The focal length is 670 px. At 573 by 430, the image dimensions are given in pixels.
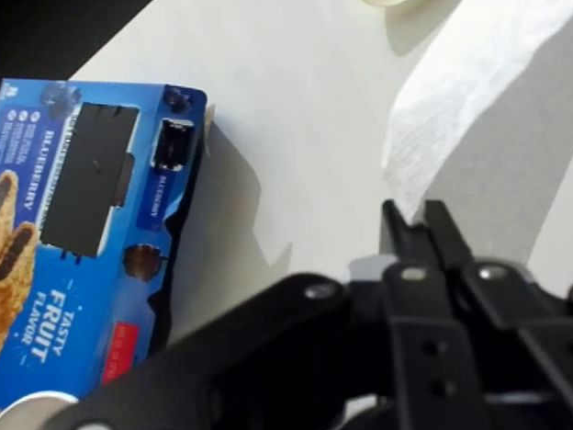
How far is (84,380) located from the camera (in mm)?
364

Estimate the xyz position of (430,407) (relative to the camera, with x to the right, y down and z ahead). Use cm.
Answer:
(1.8, 2.4, 8.6)

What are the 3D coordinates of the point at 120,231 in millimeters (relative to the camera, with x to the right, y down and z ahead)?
(-91, 9, 373)

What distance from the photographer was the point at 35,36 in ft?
3.825

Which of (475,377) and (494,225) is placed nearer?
(475,377)

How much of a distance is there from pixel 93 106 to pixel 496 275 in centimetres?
32.3

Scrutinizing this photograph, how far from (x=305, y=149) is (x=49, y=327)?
0.175m

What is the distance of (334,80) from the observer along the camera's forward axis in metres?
0.385

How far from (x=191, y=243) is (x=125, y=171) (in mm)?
60

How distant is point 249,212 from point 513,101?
0.247 m

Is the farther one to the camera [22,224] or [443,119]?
[22,224]

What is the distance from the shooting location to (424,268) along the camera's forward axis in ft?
0.429

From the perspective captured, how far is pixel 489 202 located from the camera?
167 millimetres

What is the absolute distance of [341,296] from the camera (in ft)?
0.400

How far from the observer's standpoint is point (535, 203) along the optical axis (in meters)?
0.174

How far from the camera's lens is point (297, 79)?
15.62 inches

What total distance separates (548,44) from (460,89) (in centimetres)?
2.3

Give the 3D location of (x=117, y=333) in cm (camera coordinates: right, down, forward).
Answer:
(-8.9, 6.2, 36.2)

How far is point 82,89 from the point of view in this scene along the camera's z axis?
0.406m

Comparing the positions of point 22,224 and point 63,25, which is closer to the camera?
point 22,224

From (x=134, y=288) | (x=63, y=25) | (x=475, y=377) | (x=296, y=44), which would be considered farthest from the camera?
(x=63, y=25)

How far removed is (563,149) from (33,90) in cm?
34.7

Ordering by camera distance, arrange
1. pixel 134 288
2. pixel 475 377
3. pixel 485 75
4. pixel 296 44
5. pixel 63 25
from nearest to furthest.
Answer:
pixel 475 377, pixel 485 75, pixel 134 288, pixel 296 44, pixel 63 25
